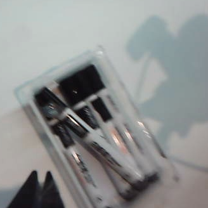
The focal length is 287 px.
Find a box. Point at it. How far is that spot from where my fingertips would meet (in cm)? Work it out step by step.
Where the fingertips would meet: at (39, 183), depth ~ 9.5 cm
Box: at (26, 94), depth ~ 30.6 cm
Forward = object depth - fingertip depth = 30.6 - 9.5 = 21.1 cm
Right of the fingertips ~ -3.5 cm
Down from the fingertips ~ -0.9 cm
Distance = sqrt(forward**2 + right**2 + down**2) = sqrt(21.1**2 + (-3.5)**2 + (-0.9)**2) = 21.4 cm
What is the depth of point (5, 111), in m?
0.294
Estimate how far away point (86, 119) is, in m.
0.301
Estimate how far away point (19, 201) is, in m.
0.082
